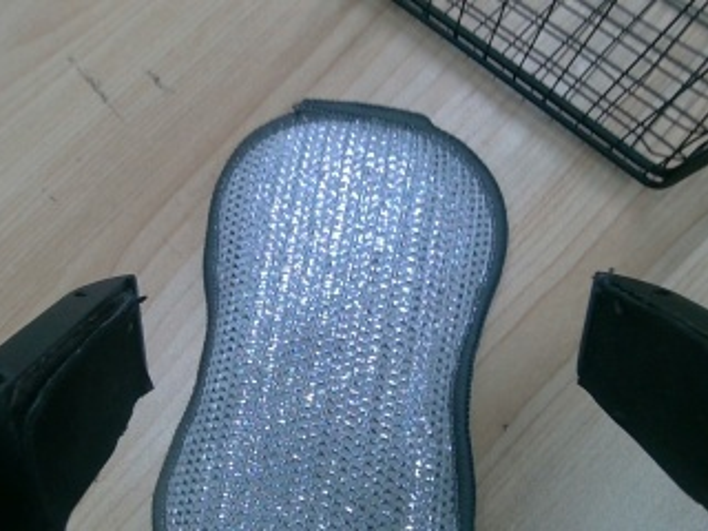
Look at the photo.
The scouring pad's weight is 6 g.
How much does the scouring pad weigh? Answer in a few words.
6 g
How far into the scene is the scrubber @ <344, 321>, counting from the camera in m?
~0.155 metres.
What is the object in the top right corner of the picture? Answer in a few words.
A black wire basket
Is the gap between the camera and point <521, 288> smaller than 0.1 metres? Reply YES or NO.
NO.
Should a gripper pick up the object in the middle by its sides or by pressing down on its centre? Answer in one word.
Sides
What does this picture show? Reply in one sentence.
A silvery, dark-edged scrubbing pad lies on a light wood-grain surface between two black gripper fingers, with part of a black wire basket at the top right.
